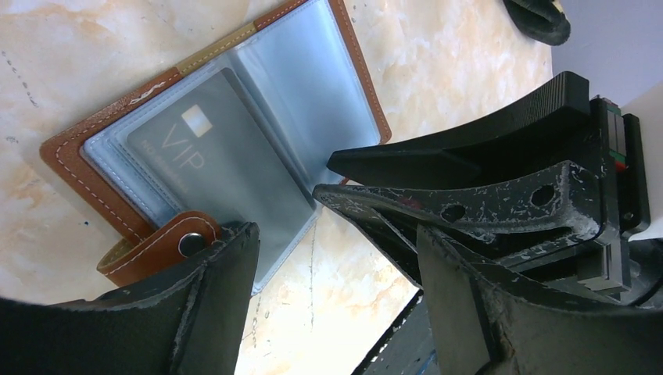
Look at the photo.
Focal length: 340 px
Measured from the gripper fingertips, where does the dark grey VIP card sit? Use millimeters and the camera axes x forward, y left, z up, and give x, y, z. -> (-7, 57, 37)
